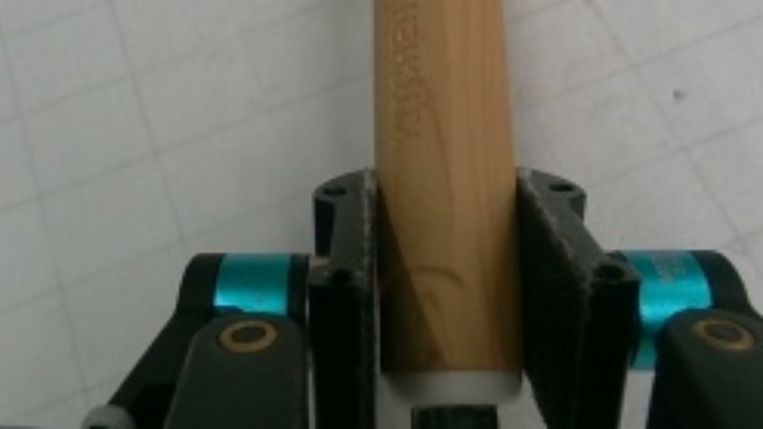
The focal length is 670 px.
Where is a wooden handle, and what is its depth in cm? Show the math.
Pixel: (443, 155)
Edges: (377, 105), (507, 101)
Apparent span = √((507 - 377)² + (105 - 101)²) = 130 px
Real span ≈ 1.8 cm
Distance = focal length × real span / apparent span = 670 × 1.8 / 130 = 9.3 cm
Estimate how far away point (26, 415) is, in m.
0.116
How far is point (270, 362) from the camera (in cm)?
6.4
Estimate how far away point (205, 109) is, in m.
0.136
